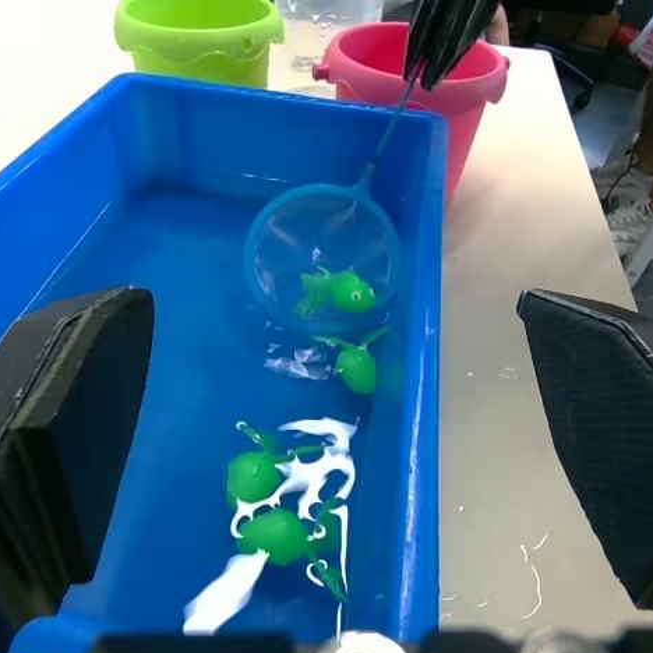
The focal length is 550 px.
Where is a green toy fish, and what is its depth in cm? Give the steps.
Pixel: (343, 289)
Endpoints: (306, 292), (370, 288)
Size in the image = √((370 − 306)² + (292 − 288)²) = 64 px
Actual size ≈ 3.2 cm
Depth = focal length × actual size ÷ size in the image = 550 × 3.2 ÷ 64 = 27.5 cm
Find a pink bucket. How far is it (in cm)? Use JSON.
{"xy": [359, 69], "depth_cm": 30.1}
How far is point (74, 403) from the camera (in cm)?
6.2
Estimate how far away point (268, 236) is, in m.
0.275
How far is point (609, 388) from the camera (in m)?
0.072
